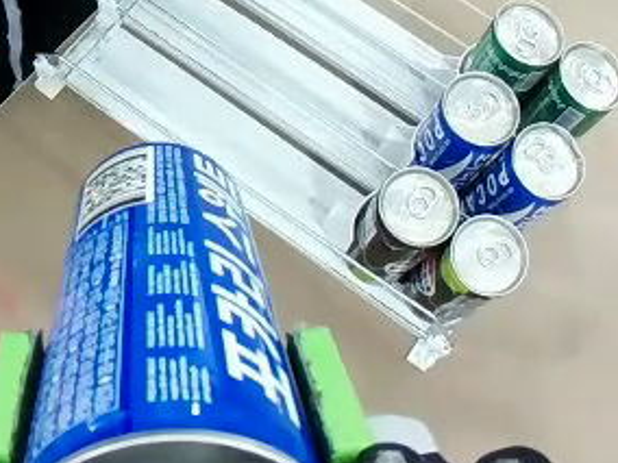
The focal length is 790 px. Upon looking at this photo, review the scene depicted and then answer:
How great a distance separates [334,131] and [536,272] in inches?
7.94

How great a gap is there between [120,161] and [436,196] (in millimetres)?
328

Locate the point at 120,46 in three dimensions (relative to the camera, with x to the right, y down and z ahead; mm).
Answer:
(-153, -151, 613)

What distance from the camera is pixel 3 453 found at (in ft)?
0.354

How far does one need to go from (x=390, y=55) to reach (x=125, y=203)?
0.514m

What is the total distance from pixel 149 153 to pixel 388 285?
0.398 m

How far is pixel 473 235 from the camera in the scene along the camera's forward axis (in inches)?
19.08

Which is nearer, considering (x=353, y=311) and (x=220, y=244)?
(x=220, y=244)

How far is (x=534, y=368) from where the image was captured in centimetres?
60.2

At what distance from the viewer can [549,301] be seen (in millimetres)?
617

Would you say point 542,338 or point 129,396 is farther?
point 542,338

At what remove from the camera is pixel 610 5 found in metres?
0.704

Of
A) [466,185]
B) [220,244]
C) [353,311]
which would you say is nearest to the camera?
[220,244]

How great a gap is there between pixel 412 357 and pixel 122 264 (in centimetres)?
45.7

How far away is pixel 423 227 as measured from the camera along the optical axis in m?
0.484

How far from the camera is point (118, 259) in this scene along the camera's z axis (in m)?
0.145

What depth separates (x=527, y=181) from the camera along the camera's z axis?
0.482 metres

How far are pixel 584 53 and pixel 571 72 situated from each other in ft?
0.072

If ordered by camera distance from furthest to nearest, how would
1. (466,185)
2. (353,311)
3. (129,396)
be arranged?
(353,311) > (466,185) > (129,396)

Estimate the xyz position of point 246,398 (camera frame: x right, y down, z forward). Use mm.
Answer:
(-9, 25, 115)

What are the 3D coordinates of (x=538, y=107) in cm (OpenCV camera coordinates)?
(16.7, -8.4, 54.2)

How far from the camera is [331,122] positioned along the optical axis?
623 mm

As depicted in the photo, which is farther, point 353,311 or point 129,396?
point 353,311
